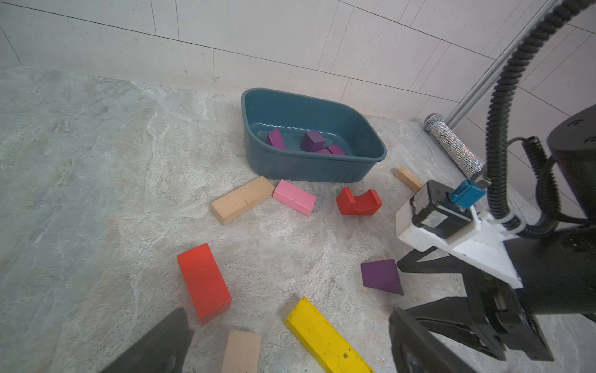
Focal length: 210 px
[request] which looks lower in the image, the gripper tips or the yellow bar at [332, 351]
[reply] The yellow bar at [332, 351].
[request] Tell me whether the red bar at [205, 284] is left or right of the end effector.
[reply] Left.
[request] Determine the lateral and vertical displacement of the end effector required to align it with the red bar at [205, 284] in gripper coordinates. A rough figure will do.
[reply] 8 centimetres left / 7 centimetres down.
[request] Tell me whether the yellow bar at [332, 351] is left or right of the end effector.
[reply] Right.
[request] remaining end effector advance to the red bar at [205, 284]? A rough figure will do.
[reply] Approximately 8 centimetres.
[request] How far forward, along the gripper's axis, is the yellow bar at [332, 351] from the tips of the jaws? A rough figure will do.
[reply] Approximately 5 centimetres.
